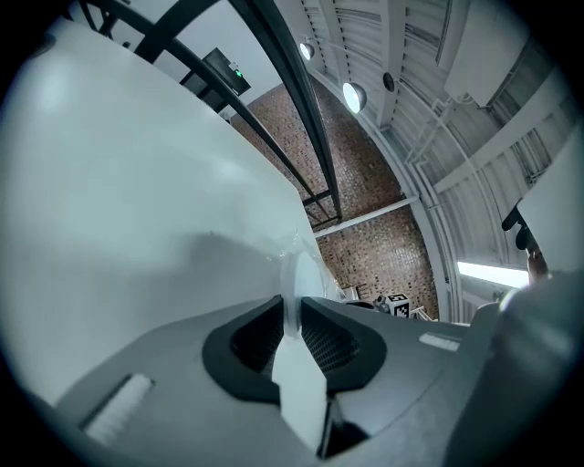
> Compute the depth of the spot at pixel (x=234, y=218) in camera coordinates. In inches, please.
6.5
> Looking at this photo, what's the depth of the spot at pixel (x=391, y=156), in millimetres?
2471
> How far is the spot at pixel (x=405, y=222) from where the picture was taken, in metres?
2.364
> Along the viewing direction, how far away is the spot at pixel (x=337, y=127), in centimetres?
302.8
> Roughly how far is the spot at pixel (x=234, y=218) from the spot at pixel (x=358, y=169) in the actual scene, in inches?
130.7
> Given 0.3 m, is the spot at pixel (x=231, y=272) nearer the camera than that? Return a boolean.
True
